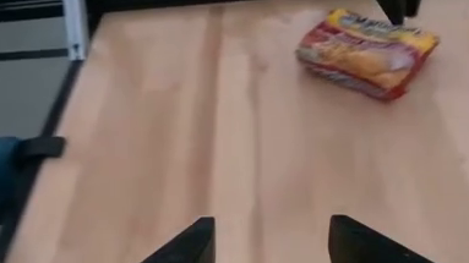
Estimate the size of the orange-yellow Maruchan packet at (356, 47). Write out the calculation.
Actual size ≈ 12.5 cm
Opposite edges: (311, 29), (417, 71)
Size in the image = √((417 - 311)² + (71 - 29)²) = 114 px
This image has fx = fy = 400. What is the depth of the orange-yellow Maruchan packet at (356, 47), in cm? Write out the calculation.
Distance from the camera = focal length × actual size / size in the image = 400 × 12.5 / 114 = 43.9 cm
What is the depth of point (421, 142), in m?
0.382
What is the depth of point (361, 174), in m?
0.367
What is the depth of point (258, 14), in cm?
54.0
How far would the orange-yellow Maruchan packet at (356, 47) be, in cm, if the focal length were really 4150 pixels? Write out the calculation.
Distance from the camera = focal length × actual size / size in the image = 4150 × 12.5 / 114 = 455.0 cm
